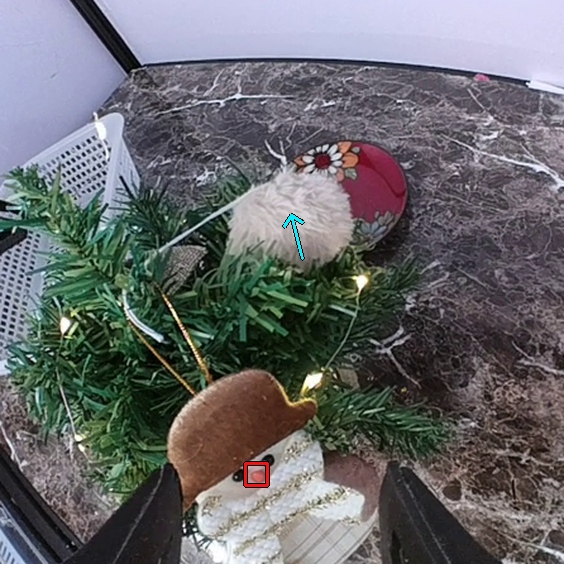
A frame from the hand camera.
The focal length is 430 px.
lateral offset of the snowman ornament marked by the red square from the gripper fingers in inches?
0.3 inches left
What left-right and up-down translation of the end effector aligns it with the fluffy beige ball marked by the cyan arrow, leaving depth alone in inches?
0.2 inches right, then 1.2 inches up
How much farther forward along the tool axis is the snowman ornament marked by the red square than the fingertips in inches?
approximately 1.4 inches
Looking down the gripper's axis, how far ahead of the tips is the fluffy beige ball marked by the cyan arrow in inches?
approximately 4.2 inches
